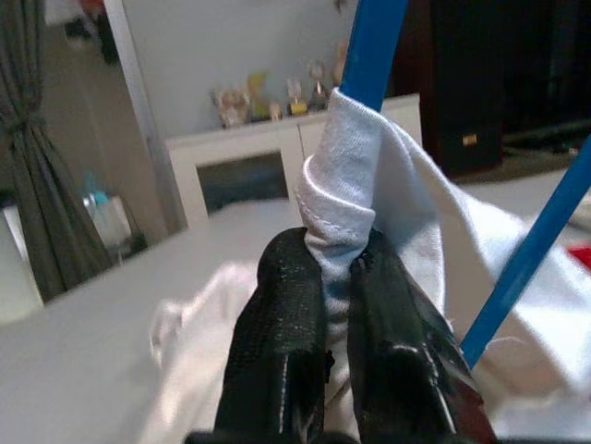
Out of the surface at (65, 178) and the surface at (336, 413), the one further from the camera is the surface at (65, 178).
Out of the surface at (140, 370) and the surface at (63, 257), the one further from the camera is the surface at (63, 257).
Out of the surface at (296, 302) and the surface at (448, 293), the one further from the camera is the surface at (448, 293).
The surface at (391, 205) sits eight centimetres from the camera.
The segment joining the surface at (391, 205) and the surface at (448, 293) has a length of three centimetres.
